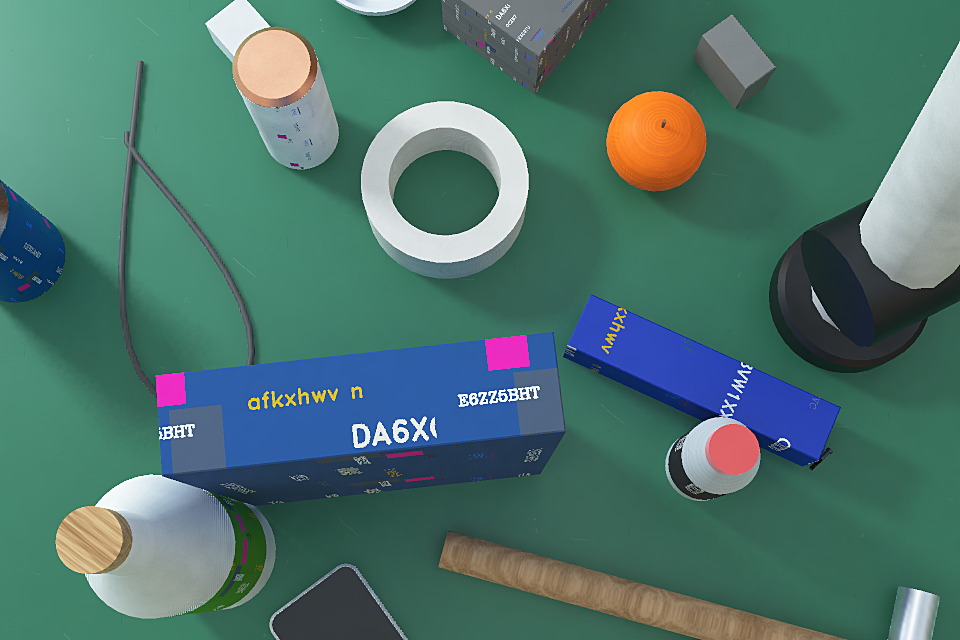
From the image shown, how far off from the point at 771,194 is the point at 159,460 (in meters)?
0.467

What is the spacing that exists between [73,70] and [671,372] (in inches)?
18.93

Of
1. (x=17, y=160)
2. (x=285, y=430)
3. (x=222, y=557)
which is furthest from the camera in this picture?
(x=17, y=160)

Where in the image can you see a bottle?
(713,459)

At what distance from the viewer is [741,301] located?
91.5 cm

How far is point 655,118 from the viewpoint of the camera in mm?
874

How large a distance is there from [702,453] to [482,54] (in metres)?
0.340

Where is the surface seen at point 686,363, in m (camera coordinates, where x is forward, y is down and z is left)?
(0.860, 0.029, -0.136)

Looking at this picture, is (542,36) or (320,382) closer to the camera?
(320,382)

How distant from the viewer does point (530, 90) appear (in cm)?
94.2

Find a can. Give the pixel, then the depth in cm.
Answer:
(286,96), 80.2 cm

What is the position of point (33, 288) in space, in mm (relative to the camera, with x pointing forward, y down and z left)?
(891, -22, 305)

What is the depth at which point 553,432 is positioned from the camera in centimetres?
63.0

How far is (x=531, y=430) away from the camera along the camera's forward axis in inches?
24.77

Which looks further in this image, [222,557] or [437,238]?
[437,238]

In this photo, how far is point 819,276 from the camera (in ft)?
2.645

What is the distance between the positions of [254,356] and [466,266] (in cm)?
16.0

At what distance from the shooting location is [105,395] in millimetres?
901

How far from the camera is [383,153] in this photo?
2.903 feet
